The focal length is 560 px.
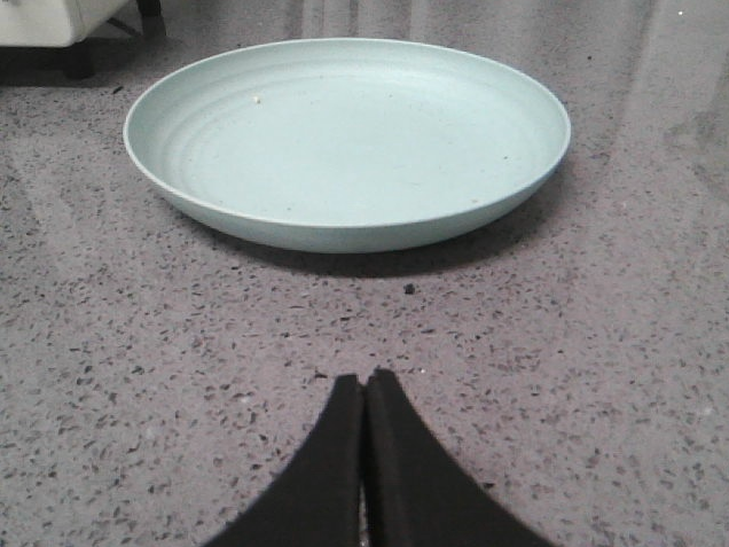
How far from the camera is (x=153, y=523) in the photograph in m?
0.137

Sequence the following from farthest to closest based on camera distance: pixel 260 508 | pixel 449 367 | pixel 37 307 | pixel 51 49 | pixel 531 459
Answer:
pixel 51 49
pixel 37 307
pixel 449 367
pixel 531 459
pixel 260 508

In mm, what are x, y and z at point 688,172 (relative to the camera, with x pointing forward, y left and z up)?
(268, -155, 48)

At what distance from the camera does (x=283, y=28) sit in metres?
0.450

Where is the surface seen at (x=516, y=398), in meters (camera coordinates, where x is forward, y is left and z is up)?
(0.166, -0.045, -0.037)

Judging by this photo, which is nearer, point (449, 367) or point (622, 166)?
point (449, 367)

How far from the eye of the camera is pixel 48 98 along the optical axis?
13.10 inches

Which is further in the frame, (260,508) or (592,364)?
(592,364)

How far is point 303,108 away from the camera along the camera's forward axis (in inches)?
12.36

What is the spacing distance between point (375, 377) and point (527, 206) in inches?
6.27

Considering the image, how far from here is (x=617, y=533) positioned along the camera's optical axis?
13.5cm

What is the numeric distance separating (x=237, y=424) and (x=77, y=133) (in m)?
0.216

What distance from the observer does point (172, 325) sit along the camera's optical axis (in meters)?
0.189

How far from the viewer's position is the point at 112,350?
18.0 cm

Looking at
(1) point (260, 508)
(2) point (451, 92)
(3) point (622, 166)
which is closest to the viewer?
(1) point (260, 508)

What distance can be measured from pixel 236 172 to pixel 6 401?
13.5 centimetres

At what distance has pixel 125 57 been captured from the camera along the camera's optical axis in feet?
1.275

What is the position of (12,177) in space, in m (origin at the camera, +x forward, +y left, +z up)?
(0.264, 0.164, 0.045)

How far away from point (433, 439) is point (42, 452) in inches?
4.65

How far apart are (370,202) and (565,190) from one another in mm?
90

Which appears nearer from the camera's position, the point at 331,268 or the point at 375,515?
the point at 375,515

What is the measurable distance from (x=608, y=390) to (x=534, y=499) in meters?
0.045

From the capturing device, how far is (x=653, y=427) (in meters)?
0.158
